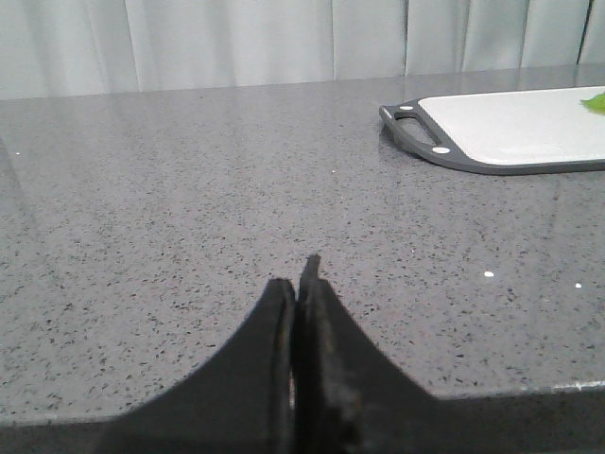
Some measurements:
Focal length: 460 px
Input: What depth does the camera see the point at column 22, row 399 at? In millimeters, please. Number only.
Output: 196
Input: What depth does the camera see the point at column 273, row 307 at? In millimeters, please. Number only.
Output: 102
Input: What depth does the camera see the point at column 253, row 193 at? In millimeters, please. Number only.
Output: 372
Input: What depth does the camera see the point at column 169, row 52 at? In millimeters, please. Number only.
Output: 731
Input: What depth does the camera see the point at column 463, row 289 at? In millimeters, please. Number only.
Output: 245
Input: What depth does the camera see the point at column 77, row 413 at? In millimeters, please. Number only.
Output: 188
